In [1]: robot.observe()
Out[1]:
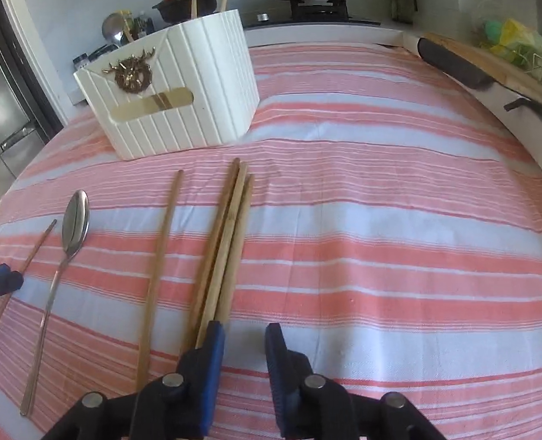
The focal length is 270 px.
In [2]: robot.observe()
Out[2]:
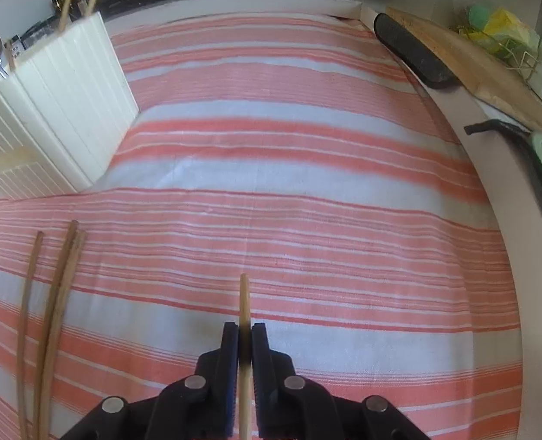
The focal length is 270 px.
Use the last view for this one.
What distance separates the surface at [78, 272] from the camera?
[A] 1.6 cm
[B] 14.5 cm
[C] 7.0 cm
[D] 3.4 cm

B

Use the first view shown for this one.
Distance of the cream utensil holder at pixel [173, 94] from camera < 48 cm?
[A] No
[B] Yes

B

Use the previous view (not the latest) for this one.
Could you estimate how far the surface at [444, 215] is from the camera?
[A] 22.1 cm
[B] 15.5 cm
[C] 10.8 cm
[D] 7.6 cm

B

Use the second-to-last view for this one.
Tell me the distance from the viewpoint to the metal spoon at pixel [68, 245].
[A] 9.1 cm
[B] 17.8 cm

B

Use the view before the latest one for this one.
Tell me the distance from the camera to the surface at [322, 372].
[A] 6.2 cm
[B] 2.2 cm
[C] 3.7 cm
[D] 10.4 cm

D

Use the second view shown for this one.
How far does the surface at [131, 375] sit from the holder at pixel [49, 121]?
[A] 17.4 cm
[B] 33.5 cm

A

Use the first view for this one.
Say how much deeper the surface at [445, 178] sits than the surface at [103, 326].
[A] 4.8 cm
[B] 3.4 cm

A

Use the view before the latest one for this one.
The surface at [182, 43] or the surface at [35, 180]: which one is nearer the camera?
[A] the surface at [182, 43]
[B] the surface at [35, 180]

A

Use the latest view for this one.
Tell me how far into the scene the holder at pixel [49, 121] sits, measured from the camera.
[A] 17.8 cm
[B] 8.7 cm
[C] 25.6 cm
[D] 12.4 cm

D

